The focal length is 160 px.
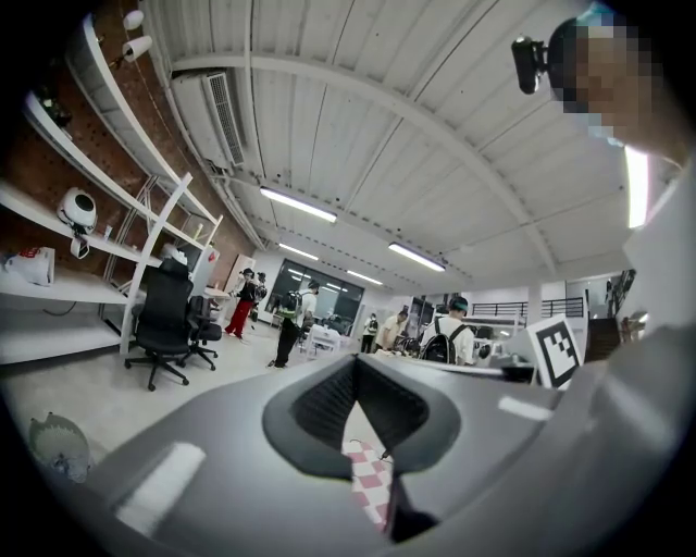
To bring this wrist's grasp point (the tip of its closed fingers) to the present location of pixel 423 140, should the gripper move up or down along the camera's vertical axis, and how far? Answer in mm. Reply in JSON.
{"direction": "up", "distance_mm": 1321}

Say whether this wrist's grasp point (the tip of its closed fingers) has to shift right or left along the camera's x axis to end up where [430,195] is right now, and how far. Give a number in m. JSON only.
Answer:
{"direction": "right", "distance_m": 0.978}

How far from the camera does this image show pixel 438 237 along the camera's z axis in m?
2.578

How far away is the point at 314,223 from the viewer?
11.398 feet

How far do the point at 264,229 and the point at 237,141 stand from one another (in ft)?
9.356

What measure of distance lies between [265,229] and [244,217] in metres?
0.977

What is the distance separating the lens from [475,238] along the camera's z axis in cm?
222.9

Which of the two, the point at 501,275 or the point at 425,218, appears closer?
the point at 425,218

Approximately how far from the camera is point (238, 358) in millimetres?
2108

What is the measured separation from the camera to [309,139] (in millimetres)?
1504

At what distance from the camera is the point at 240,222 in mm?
3433

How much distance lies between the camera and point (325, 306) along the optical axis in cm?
487.6

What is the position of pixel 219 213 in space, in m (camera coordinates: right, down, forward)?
(-2.711, -1.267, 2.682)

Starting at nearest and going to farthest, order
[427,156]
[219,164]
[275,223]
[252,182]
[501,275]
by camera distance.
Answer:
[427,156] → [219,164] → [252,182] → [501,275] → [275,223]

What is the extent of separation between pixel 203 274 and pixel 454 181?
366.4cm

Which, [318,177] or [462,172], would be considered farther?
[318,177]

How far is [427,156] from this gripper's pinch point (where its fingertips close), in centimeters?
191.5

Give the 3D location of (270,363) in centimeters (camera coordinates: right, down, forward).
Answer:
(-136.2, 148.4, 237.2)

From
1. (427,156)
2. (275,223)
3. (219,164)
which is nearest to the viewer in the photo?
(427,156)

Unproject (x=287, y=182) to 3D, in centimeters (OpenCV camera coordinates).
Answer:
(-102.6, -150.0, 231.2)

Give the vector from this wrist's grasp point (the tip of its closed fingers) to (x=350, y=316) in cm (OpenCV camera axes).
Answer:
(-3.5, 120.1, 483.8)

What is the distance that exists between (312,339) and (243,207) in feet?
11.948

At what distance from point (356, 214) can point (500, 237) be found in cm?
236.7

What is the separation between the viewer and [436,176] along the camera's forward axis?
153.1cm

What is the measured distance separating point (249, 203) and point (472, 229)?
4.477 meters

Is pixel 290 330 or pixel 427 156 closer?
pixel 427 156

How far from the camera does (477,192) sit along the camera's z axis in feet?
4.819
